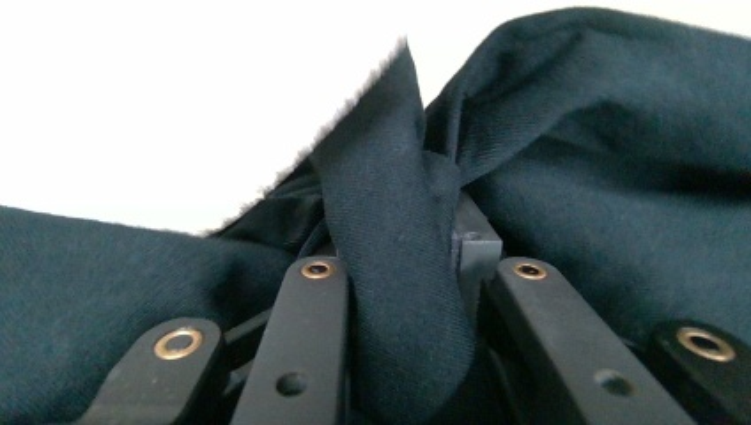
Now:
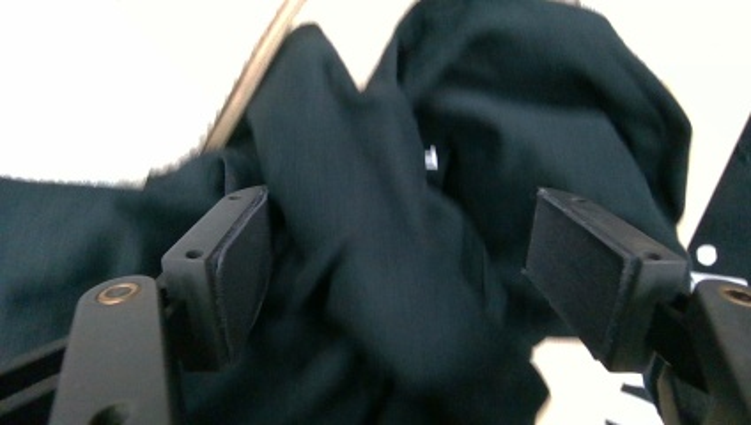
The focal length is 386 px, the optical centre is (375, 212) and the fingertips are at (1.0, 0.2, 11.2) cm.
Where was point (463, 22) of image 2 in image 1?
[581, 46]
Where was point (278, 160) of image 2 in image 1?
[357, 221]
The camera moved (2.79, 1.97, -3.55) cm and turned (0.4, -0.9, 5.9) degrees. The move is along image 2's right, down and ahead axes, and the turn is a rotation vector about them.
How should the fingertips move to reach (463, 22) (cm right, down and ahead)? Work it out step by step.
Match in image 1: (581, 46)
Lens distortion: small
With the camera's turn undone = (581, 46) rotated by (-0.4, 0.9, -5.9) degrees = (570, 27)
Shift in x = 570 - 463 = 107 px
Pixels from centre = 570 - 375 = 195 px
Depth = (focal length * move right - pixels from centre * move ahead) / shift = (386 * 2.79 - 195 * (-3.55)) / 107 = (1076.94 - (-692.25)) / 107 = 1769.19 / 107 = 16.5 cm
Right of the camera = (x - centre x) * depth / focal length = (463 - 375) * 16.5 / 386 = 3.8 cm
Down from the camera = (y - centre y) * depth / focal length = (22 - 212) * 16.5 / 386 = -8.1 cm
From the fingertips = (right, down, depth) - fingertips = (3.8, -8.1, 16.5) - (1.0, 0.2, 11.2) = (2.8, -8.3, 5.3) cm
Would the fingertips close on that exact spot? no
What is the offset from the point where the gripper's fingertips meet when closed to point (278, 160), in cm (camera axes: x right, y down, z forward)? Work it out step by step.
Match in image 1: (357, 221)
Lens distortion: small
With the camera's turn undone = (357, 221) rotated by (-0.4, 0.9, -5.9) degrees = (364, 225)
Shift in x = 364 - 278 = 86 px
Pixels from centre = 364 - 375 = -11 px
Depth = (focal length * move right - pixels from centre * move ahead) / shift = (386 * 2.79 - (-11) * (-3.55)) / 86 = (1076.94 - 39.05) / 86 = 1037.89 / 86 = 12.1 cm
Right of the camera = (x - centre x) * depth / focal length = (278 - 375) * 12.1 / 386 = -3.0 cm
Down from the camera = (y - centre y) * depth / focal length = (160 - 212) * 12.1 / 386 = -1.6 cm
From the fingertips = (right, down, depth) - fingertips = (-3.0, -1.6, 12.1) - (1.0, 0.2, 11.2) = (-4.0, -1.8, 0.9) cm
Would the fingertips close on that exact spot? maybe
